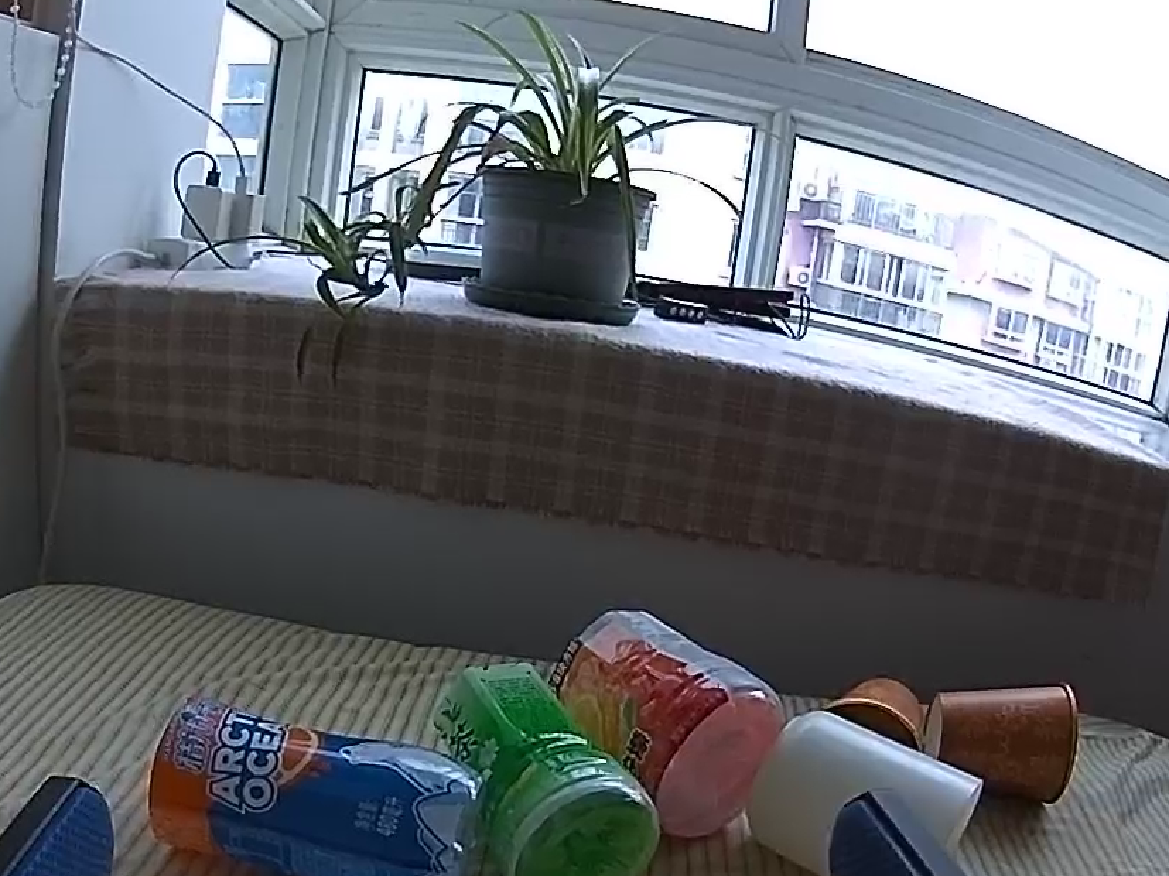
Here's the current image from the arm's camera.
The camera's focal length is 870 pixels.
Reading the image from its top edge downward, does the blue-and-orange bottle at [310, 815] come before the potted plant at [554, 231]?
Answer:
no
From the camera's view, the space between the blue-and-orange bottle at [310, 815] and the green bottle at [550, 808] lies on which side of the green bottle at [550, 808], left or right?
Answer:
left
Which way, leftward or rightward in the camera's view, must the blue-and-orange bottle at [310, 815] be slid to knock into the potted plant at [554, 231]?
Answer:
rightward
